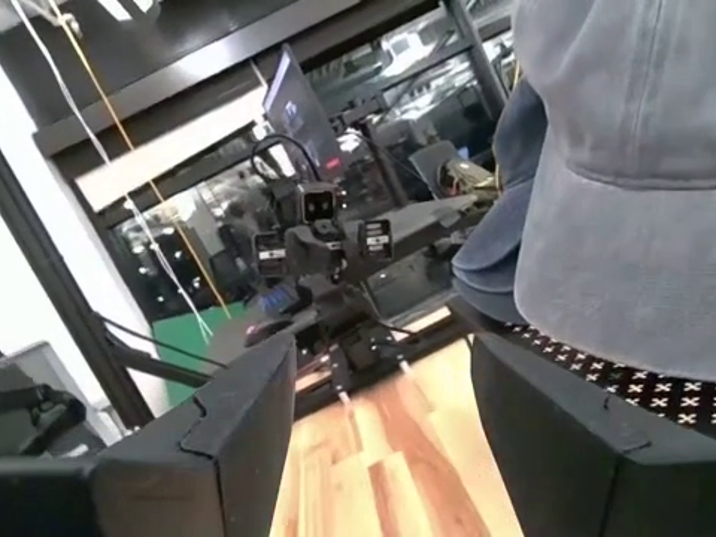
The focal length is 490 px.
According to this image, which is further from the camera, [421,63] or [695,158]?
[421,63]

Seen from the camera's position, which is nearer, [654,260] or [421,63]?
[654,260]

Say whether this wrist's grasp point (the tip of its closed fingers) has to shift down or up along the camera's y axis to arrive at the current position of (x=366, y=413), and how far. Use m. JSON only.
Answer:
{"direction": "down", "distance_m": 0.190}

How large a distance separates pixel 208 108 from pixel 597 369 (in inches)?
168.49

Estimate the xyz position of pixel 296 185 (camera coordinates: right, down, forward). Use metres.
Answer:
(-0.087, -0.116, 0.675)

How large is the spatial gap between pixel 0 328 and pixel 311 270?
10.734 ft

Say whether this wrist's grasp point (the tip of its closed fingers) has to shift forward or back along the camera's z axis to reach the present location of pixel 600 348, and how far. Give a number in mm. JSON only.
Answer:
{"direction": "forward", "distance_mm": 111}

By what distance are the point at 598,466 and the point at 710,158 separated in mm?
205

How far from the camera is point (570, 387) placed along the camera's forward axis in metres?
0.078

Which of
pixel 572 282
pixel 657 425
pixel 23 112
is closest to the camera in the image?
pixel 657 425

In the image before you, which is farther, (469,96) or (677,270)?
(469,96)

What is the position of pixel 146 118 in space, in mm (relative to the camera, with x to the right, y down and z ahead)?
(-1769, -1254, 3984)

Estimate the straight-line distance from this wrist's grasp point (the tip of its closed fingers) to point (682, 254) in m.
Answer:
0.165

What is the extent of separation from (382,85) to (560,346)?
13.168ft

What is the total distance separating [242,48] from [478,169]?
2.119 metres

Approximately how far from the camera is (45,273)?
0.709 meters

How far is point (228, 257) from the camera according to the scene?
419.9cm

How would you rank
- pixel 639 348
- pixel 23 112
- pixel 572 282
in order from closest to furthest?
1. pixel 639 348
2. pixel 572 282
3. pixel 23 112

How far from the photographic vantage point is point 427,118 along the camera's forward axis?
4017 mm

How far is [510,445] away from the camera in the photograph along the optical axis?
0.288 feet

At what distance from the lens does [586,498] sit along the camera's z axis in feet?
0.217

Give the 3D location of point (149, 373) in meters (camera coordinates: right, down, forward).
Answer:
(-0.329, 0.166, 0.752)

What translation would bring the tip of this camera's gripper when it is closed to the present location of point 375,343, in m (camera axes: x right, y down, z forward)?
(0.020, 0.106, 0.691)

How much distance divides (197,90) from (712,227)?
171.71 inches

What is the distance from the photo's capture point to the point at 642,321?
207 mm

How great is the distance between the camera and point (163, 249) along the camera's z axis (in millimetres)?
4100

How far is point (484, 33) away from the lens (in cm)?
398.7
